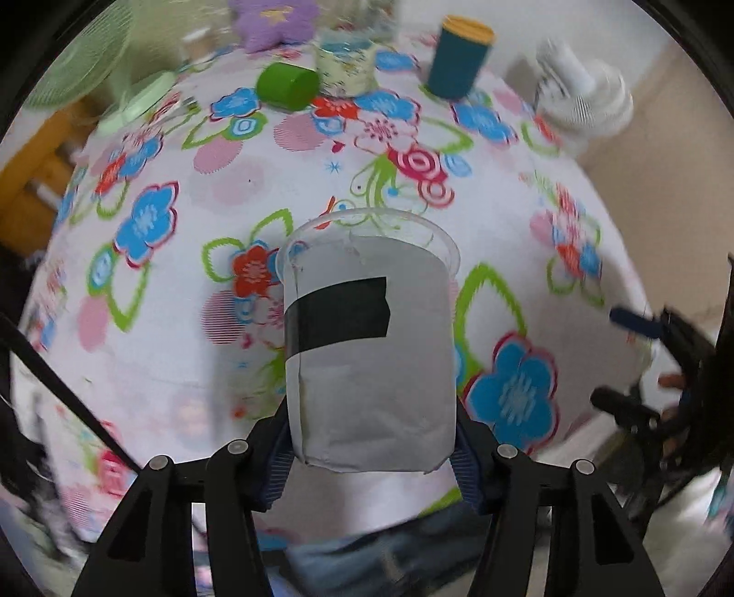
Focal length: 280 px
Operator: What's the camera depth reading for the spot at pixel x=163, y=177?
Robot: 20.1cm.
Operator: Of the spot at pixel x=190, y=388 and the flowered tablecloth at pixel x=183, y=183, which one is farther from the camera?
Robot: The flowered tablecloth at pixel x=183, y=183.
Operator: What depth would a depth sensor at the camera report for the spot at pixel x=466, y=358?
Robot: 18.0cm.
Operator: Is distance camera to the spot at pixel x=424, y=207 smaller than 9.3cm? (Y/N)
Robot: N.
